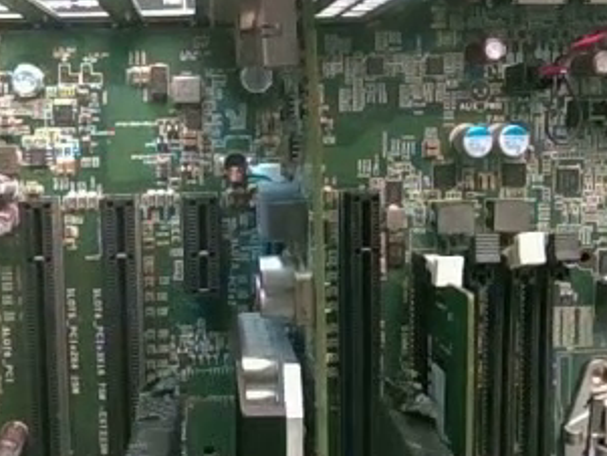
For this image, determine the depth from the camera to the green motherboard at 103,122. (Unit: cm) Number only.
19.9
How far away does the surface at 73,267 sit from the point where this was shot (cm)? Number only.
20.3
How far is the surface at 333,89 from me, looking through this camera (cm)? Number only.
20.6
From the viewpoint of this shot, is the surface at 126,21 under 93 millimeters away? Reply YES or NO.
NO
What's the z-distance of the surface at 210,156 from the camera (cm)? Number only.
20.4
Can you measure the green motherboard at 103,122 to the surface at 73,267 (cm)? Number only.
3.8
